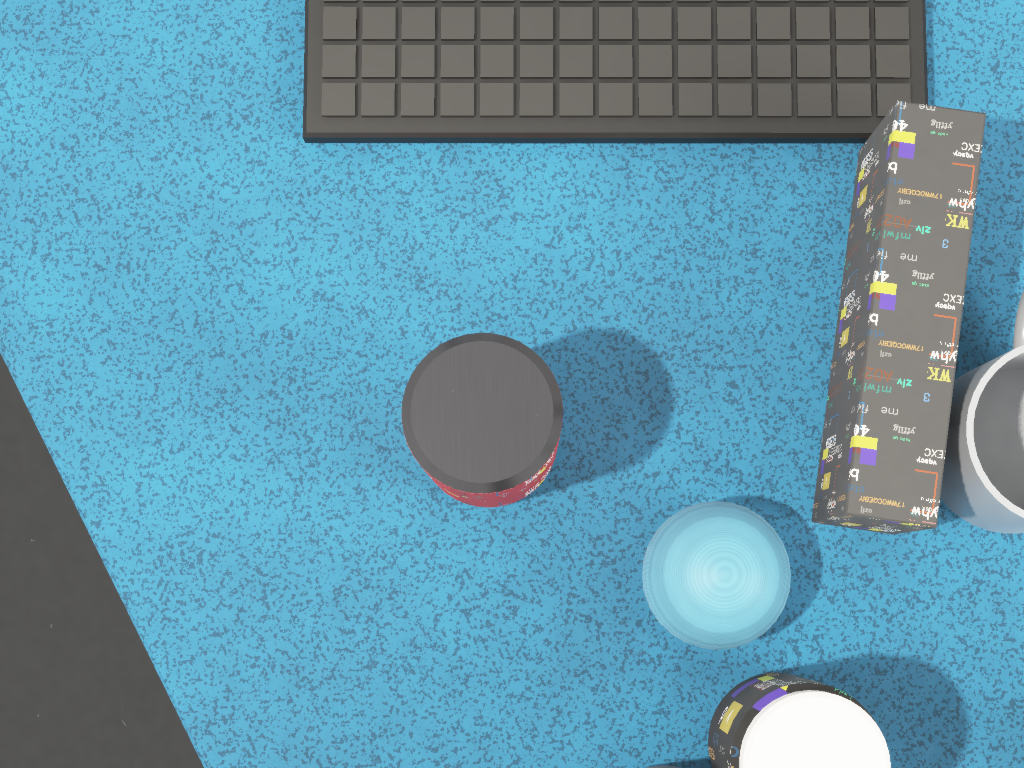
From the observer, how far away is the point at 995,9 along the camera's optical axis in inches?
32.34

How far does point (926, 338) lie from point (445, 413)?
0.210 metres

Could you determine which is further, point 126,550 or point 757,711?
point 126,550

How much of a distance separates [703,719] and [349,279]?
268mm

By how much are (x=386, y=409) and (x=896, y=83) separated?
29.0cm

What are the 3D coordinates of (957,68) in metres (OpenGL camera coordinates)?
(0.218, 0.155, -0.818)

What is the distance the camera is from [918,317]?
2.350ft

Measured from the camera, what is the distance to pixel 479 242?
809mm

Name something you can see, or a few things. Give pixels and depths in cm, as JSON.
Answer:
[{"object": "can", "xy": [483, 418], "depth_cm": 67.6}]

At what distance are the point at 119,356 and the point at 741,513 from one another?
1.003 ft

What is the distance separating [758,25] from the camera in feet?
2.638

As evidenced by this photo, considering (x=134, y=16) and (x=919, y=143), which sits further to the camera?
(x=134, y=16)

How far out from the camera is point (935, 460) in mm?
709

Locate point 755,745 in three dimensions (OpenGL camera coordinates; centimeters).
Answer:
(9.7, -14.4, -66.8)

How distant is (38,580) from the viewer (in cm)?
168.3

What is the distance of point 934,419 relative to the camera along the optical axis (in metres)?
0.711

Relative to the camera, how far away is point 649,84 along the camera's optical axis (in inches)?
31.53

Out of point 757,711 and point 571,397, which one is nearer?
point 757,711
